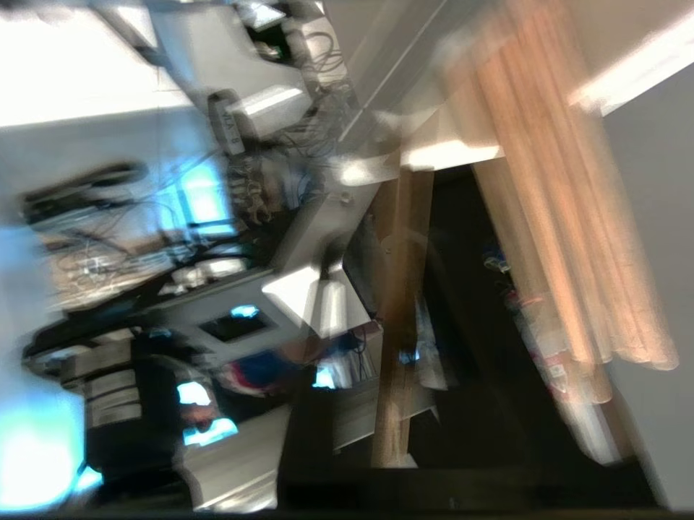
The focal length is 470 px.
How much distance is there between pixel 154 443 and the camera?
0.346 m

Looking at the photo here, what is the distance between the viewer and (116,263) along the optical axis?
1.651 meters

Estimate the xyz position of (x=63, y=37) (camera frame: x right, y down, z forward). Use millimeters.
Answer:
(-494, -388, 794)

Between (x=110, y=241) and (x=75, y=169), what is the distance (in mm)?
515

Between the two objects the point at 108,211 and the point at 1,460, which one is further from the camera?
the point at 108,211

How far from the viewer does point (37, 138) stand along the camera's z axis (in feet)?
3.356

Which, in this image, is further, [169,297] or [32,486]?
[32,486]

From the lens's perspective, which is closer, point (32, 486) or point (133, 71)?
point (32, 486)

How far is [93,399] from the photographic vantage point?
0.353m

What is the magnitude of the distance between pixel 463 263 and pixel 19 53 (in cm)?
88.6

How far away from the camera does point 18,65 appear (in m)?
0.813

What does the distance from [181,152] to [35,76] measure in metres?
0.472

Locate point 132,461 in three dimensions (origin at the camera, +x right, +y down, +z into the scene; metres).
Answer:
(-0.163, 0.153, 0.342)

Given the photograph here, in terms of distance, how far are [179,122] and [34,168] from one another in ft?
1.227

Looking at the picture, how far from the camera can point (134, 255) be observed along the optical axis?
1680mm

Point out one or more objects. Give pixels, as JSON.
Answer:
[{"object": "chopsticks", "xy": [564, 237]}]

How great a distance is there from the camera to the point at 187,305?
0.349 metres

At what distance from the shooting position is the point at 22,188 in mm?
1190
